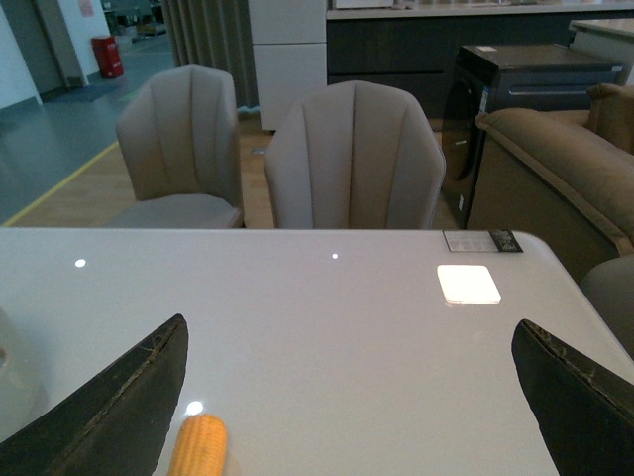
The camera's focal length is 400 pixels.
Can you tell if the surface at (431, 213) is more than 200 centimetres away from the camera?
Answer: no
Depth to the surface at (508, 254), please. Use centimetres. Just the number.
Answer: 75.0
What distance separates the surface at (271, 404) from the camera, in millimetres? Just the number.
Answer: 479
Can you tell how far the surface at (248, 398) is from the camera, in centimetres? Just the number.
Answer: 48.6
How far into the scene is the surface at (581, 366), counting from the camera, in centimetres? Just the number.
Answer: 8.0
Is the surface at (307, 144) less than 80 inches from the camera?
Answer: yes
